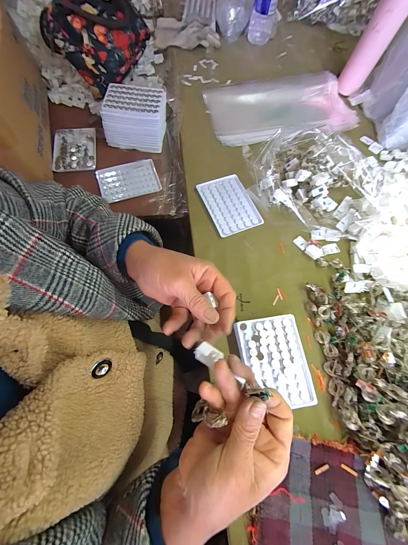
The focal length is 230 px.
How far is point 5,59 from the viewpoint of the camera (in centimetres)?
39.6

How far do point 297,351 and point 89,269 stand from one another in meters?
0.312

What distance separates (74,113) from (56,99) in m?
0.046

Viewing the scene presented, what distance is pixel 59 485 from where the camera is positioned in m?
0.181

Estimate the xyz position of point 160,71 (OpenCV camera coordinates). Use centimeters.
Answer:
(-12.3, -56.4, 63.8)

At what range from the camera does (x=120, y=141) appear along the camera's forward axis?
53.1 centimetres

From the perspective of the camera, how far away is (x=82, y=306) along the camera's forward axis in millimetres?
230

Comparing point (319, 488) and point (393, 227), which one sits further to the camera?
point (393, 227)

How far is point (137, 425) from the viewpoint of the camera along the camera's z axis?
0.869ft

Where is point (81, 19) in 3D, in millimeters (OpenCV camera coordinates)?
(-265, -545, 488)

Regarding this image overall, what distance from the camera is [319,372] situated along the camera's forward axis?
0.366m

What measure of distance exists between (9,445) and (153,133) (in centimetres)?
55.9

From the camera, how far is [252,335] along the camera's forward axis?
0.352 meters

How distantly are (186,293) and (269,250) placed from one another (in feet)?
0.818

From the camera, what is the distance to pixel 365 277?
0.413m

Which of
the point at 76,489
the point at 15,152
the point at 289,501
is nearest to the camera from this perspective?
the point at 76,489

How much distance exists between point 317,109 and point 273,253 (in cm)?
38.6

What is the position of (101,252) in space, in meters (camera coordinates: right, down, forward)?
(-0.130, -0.026, 0.287)

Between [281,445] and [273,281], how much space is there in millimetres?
265

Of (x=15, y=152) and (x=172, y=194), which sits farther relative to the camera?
(x=172, y=194)

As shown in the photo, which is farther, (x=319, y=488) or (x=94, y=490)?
(x=319, y=488)

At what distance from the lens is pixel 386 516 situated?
29.2cm

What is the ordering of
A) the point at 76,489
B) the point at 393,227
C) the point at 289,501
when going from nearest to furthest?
the point at 76,489 < the point at 289,501 < the point at 393,227
